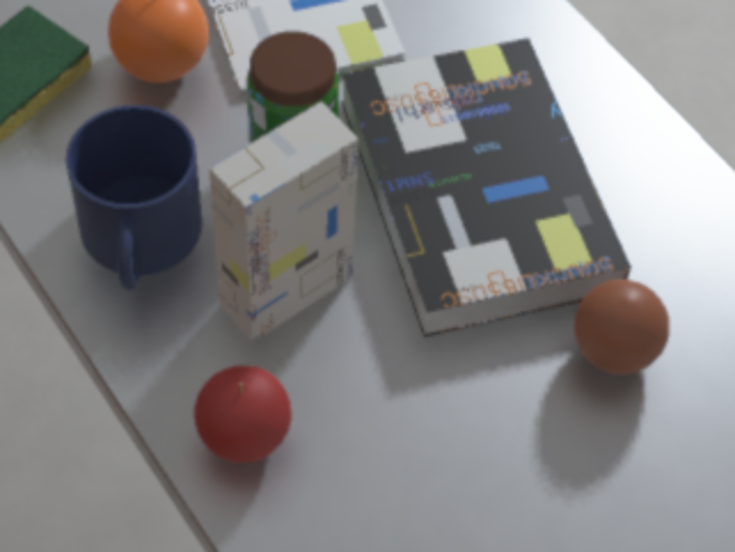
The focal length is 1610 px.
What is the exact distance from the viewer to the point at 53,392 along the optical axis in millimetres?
2160

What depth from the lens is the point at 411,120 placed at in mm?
1226

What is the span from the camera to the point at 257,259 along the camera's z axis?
3.518ft

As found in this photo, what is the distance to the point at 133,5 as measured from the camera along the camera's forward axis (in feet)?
4.04

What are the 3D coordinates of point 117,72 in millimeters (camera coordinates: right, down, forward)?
(-199, -163, 1287)

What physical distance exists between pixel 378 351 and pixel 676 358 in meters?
0.21

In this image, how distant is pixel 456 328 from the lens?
1.16m

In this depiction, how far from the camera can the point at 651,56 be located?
8.288ft

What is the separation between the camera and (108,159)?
1.20m

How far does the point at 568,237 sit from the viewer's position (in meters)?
1.17

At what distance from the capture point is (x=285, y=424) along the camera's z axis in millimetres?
1073

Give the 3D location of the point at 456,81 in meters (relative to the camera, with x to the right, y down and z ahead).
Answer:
(0.069, -0.151, 1.249)

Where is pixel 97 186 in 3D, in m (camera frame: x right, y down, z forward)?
(-0.203, -0.067, 1.210)
